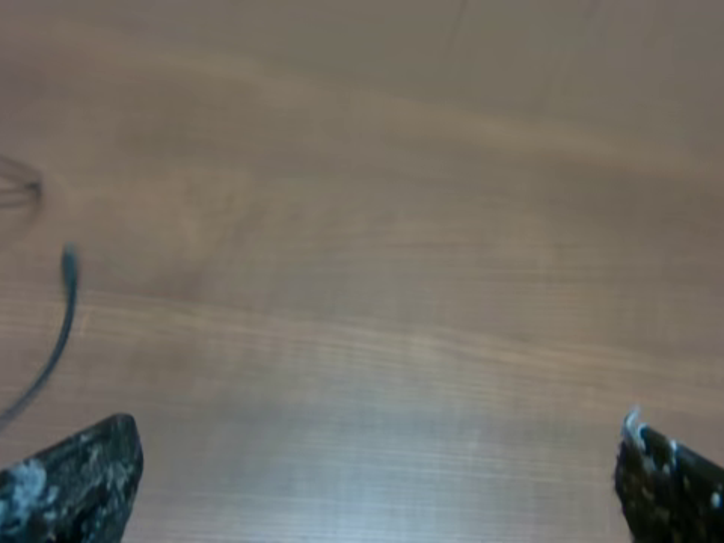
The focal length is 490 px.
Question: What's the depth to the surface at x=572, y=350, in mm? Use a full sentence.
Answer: The range from the camera to the surface at x=572, y=350 is 400mm.

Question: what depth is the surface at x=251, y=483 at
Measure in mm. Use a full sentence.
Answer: The z-distance from the camera to the surface at x=251, y=483 is 285mm.

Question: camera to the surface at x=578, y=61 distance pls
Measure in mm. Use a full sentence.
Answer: The camera sees the surface at x=578, y=61 at a depth of 601mm.

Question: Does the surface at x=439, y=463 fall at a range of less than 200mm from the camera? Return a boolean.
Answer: False

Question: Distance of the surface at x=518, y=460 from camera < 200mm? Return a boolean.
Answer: False

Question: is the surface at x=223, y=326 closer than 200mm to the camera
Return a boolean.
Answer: False

